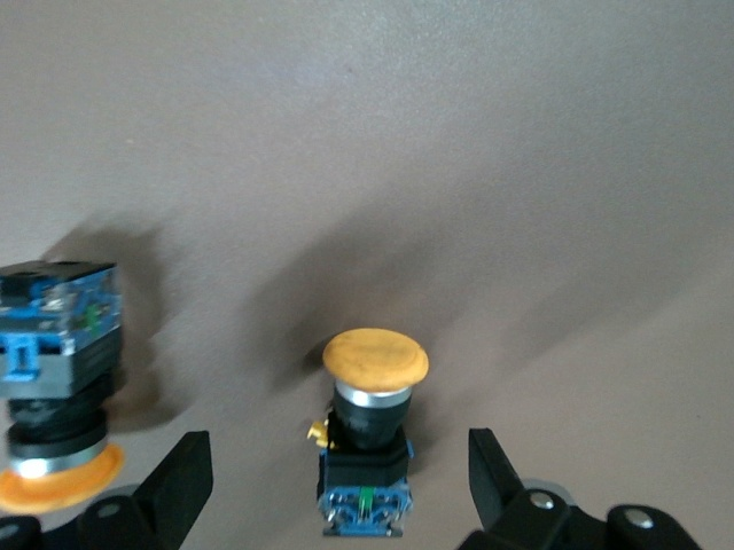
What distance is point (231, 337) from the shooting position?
0.178m

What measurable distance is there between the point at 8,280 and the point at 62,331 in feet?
0.070

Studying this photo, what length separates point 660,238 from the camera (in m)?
0.182

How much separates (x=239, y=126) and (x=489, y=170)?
0.306ft

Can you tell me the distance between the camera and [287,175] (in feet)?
0.535

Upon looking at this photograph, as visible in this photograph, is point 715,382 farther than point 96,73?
Yes

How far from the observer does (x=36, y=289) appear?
0.134 meters

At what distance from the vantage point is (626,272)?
185mm

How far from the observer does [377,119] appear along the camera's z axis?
0.526 ft

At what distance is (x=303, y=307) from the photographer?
0.582 feet

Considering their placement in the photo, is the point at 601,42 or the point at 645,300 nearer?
the point at 601,42

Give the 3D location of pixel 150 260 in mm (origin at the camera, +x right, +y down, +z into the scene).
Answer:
(-83, -6, 167)

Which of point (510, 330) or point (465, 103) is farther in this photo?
point (510, 330)

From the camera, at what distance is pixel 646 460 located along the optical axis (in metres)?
0.212

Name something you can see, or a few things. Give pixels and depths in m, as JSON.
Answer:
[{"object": "yellow button", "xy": [369, 440], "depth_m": 0.167}]

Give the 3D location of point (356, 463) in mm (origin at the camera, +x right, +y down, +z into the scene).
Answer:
(-5, 71, 167)

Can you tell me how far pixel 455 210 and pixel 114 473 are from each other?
0.529ft

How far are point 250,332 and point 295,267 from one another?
33 millimetres
